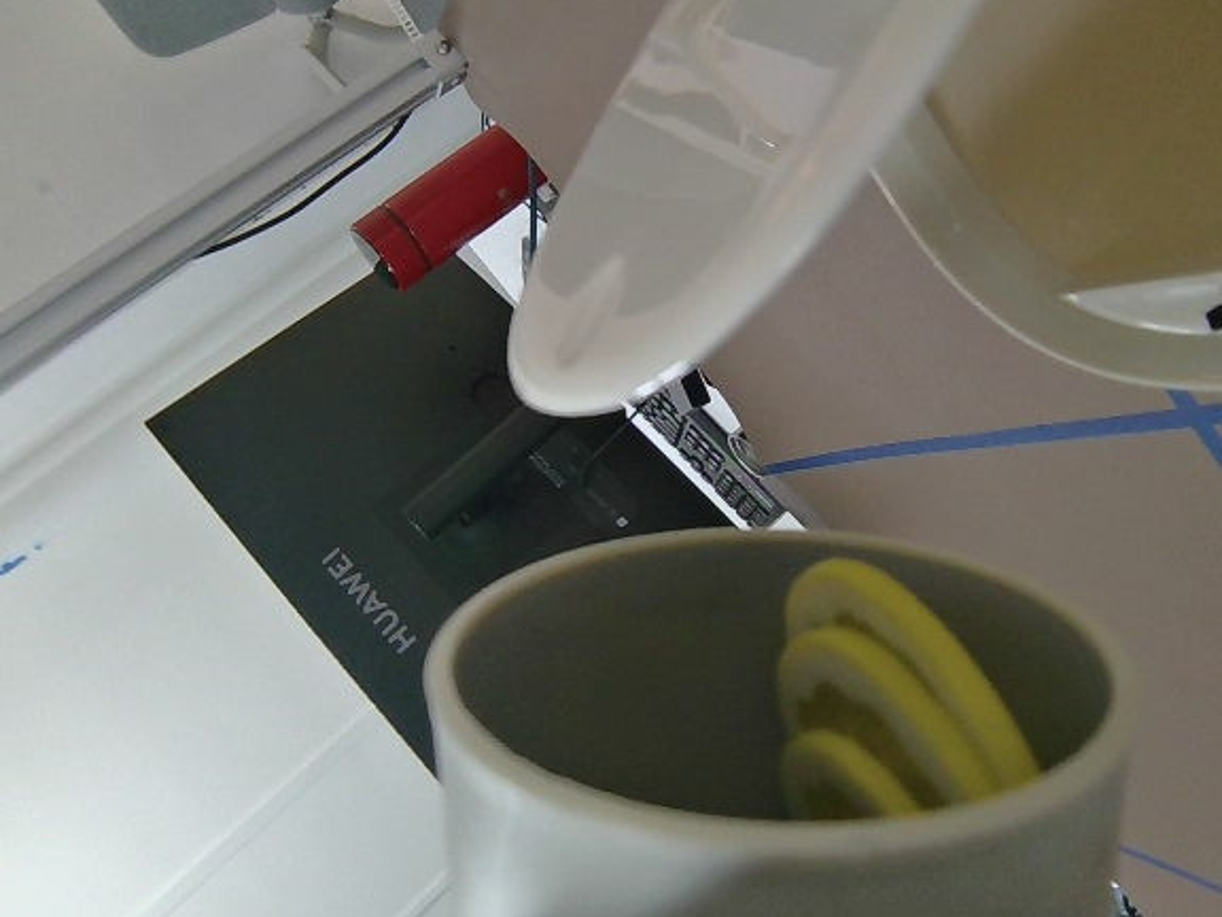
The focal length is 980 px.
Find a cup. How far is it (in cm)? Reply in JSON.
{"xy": [601, 690], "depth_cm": 14.6}
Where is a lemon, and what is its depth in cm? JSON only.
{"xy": [841, 591], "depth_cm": 13.4}
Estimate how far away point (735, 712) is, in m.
0.154
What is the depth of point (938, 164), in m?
0.214
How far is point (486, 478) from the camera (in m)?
0.770
